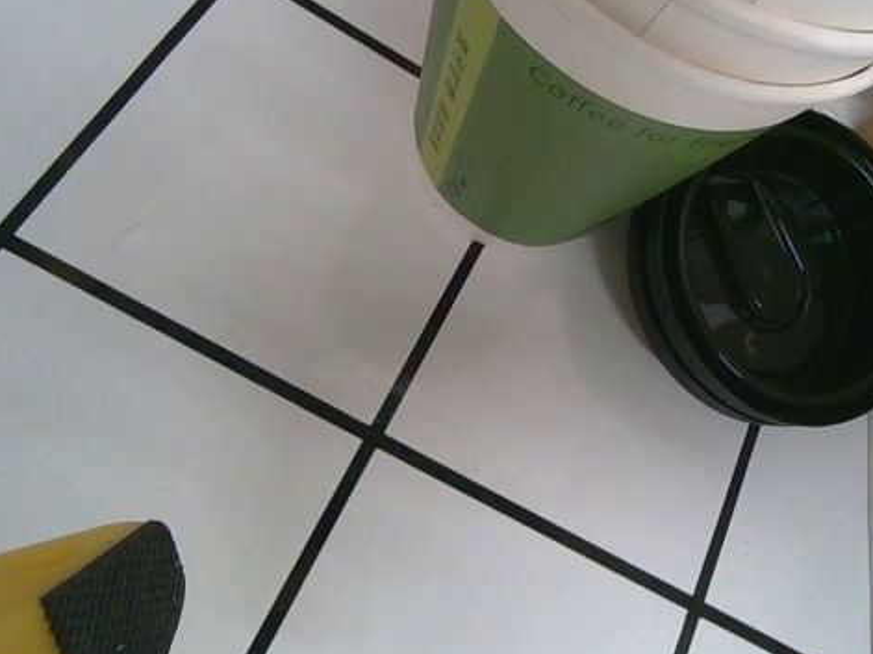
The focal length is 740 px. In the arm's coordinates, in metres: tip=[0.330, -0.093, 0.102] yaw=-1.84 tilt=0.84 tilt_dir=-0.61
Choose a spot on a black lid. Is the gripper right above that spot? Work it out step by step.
Black lid: pixel (779, 275)
Where the gripper would land: (395, 546)
Offset right in the picture ≈ 0.106 m
Offset up in the picture ≈ 0.075 m
Picture right, in the arm's axes = (cos(yaw), sin(yaw)) = (cos(-1.84), sin(-1.84)) = (-0.266, -0.964)
Picture up, in the arm's axes = (-sin(yaw), cos(yaw)) = (0.964, -0.266)
Move = offset right × picture right + offset up × picture up = 0.106 × (-0.266, -0.964) + 0.075 × (0.964, -0.266) = (0.044, -0.122) m
Target = tip + move = (0.330, -0.093) + (0.044, -0.122) = (0.374, -0.215) m
Length of the move = √(0.044² + (-0.122)²) = 0.130 m
Lined up (within 0.02 m)? 0.130 ≥ 0.02, so no
